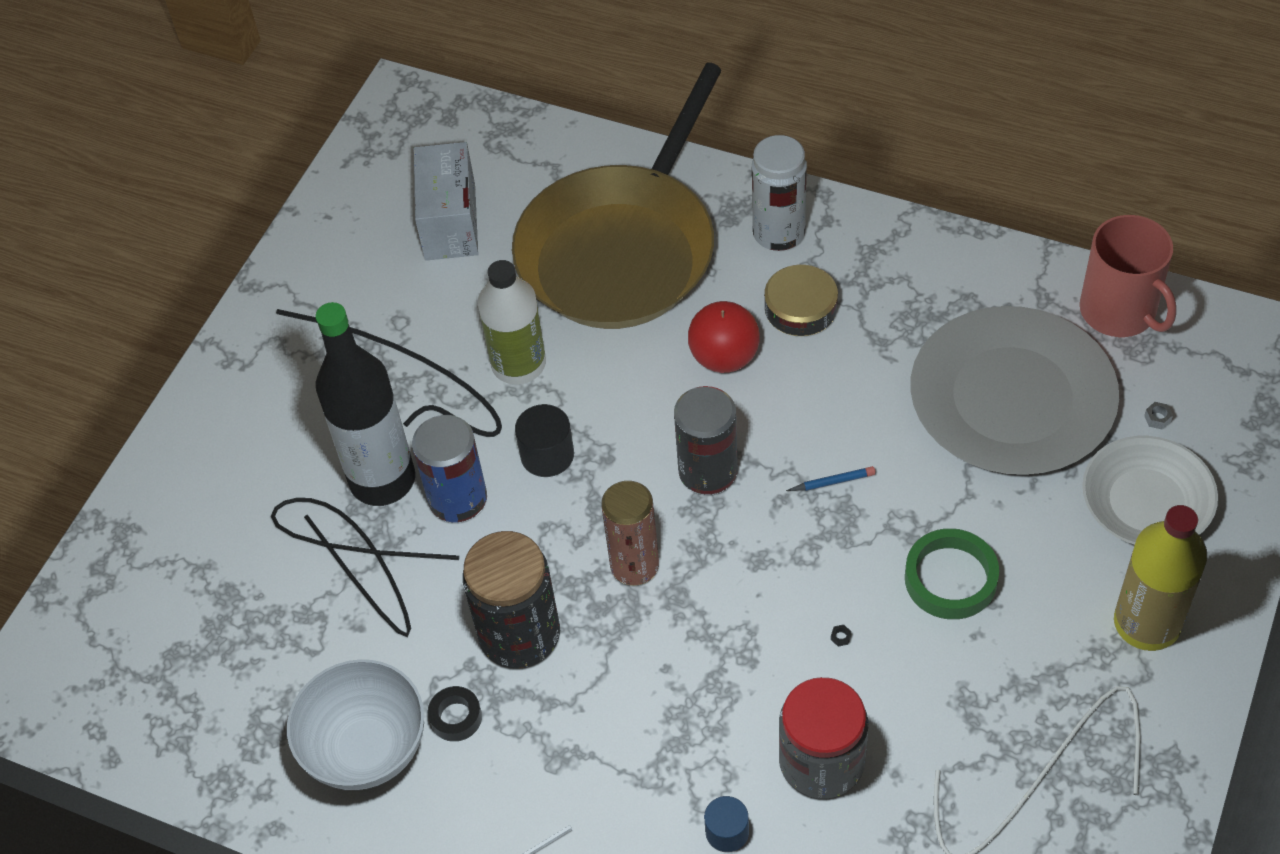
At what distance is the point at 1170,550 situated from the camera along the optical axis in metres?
1.852

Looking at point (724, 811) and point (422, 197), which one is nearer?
point (724, 811)

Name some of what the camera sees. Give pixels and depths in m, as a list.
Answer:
- plate [1146,485]: 2.092 m
- cylinder [726,824]: 1.865 m

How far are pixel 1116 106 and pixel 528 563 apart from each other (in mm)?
1733

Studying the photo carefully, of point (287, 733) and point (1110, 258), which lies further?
point (1110, 258)

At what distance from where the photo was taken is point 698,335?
216.8 centimetres

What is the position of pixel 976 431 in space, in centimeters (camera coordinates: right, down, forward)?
(37.5, 0.5, 214.4)

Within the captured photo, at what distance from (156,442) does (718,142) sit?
133.3 centimetres

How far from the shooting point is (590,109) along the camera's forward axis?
3.295 meters

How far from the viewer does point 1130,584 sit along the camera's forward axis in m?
1.921

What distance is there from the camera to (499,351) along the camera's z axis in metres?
2.174

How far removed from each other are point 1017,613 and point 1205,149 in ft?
4.667

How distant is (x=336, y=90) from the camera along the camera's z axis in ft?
11.010

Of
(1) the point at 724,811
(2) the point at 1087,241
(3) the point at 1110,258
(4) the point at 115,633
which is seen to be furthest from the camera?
(2) the point at 1087,241

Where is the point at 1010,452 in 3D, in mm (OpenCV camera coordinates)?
(408, 28, 2119)

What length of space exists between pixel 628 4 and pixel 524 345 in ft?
4.703

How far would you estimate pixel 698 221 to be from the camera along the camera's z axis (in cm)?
230.3

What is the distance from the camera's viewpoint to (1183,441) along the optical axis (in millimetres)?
2126
